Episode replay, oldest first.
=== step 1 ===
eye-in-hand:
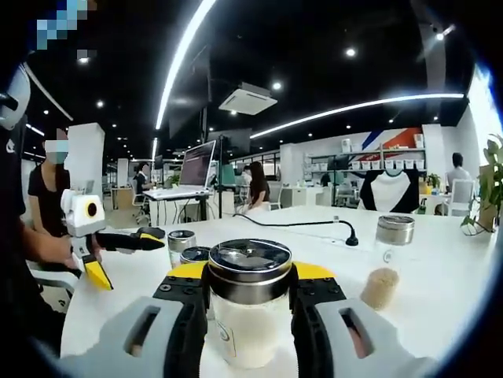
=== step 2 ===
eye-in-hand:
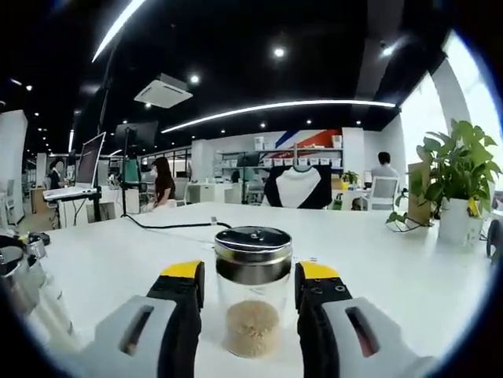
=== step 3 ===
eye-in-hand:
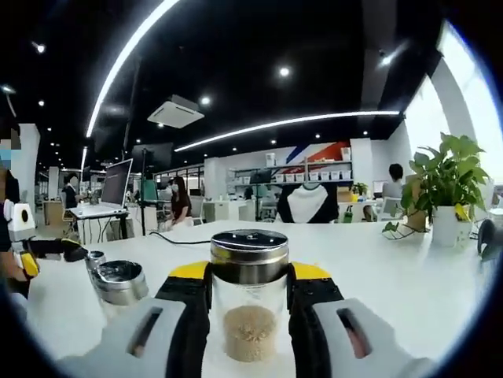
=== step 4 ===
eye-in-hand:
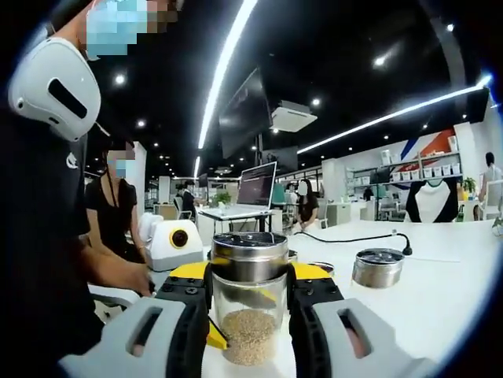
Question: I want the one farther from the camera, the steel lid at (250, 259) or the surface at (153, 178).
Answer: The surface at (153, 178) lies farther out.

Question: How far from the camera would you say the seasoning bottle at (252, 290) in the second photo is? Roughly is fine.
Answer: Depth: 9 cm.

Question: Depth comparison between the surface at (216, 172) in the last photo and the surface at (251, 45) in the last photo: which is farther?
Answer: The farther one is the surface at (216, 172) in the last photo.

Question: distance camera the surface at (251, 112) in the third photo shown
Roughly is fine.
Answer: Maybe 375 cm.

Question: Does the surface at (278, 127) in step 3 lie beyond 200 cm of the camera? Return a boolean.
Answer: True

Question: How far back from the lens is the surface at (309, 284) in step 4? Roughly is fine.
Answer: Close to 7 cm.

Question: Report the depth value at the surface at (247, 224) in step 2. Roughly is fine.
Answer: 57 cm.

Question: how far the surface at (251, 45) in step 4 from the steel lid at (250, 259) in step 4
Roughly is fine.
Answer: approx 260 cm

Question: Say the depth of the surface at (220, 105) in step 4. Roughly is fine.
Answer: 319 cm or so.

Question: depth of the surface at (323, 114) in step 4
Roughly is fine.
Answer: Depth: 342 cm.

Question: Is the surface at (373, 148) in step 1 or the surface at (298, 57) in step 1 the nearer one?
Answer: The surface at (298, 57) in step 1, I think.

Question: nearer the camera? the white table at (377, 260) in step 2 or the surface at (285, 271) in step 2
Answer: Looks like the surface at (285, 271) in step 2.

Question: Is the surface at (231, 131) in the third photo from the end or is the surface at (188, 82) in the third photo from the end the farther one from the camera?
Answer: It's the surface at (231, 131) in the third photo from the end.

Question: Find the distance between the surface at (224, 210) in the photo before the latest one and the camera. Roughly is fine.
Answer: About 344 cm from the camera.

